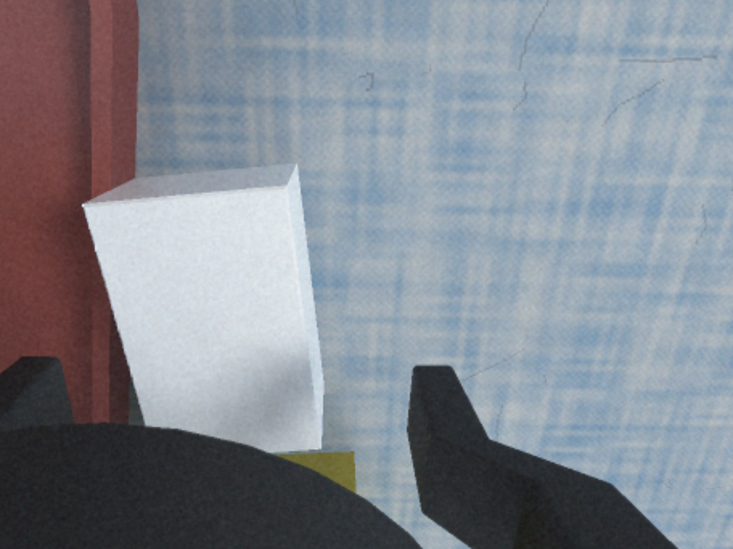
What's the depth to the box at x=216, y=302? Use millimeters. It's about 137 mm away.
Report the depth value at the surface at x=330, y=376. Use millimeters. Close to 192 mm.
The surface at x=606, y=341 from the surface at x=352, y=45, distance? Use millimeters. It comes to 139 mm.
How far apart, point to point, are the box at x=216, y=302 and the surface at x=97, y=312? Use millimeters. Looks like 49 mm.
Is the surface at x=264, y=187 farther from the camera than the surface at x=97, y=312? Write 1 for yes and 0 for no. 0
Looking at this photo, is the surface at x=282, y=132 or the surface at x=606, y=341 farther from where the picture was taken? The surface at x=606, y=341 is the more distant one.
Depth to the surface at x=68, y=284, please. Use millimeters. That's 169 mm.
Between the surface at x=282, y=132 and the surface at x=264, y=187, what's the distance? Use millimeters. That's roughly 38 mm.
